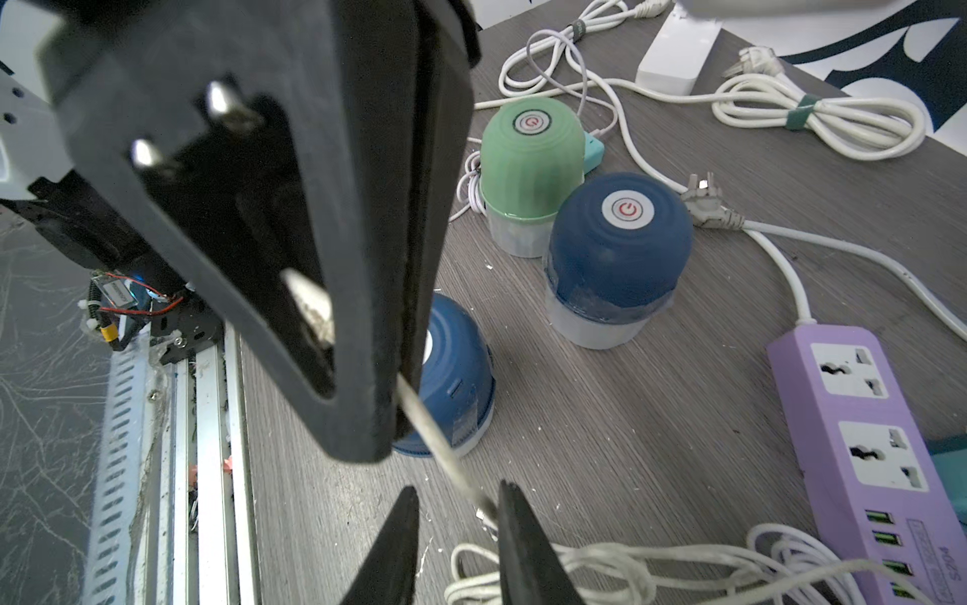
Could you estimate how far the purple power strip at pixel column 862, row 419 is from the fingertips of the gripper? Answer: The fingertips are 10.5 inches from the purple power strip at pixel column 862, row 419.
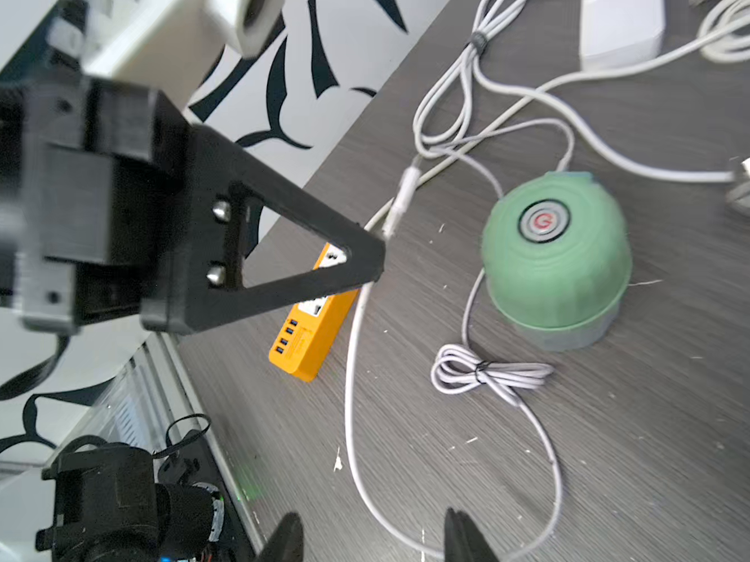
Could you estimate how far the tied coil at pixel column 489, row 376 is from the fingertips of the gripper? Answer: The fingertips are 8.6 inches from the tied coil at pixel column 489, row 376.
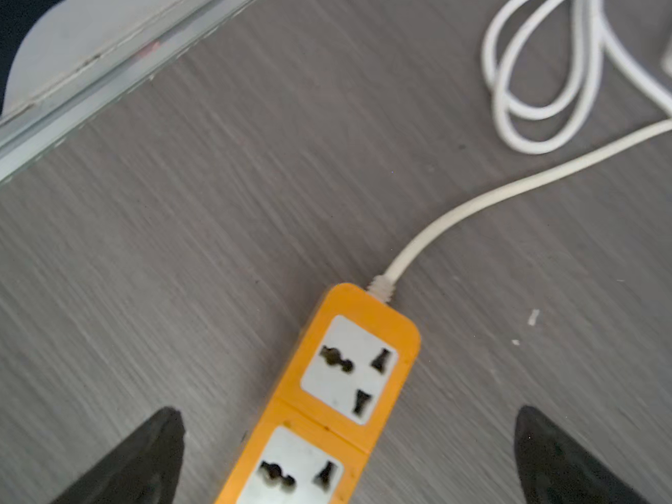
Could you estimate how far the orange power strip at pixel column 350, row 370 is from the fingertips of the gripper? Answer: The fingertips are 2.1 inches from the orange power strip at pixel column 350, row 370.
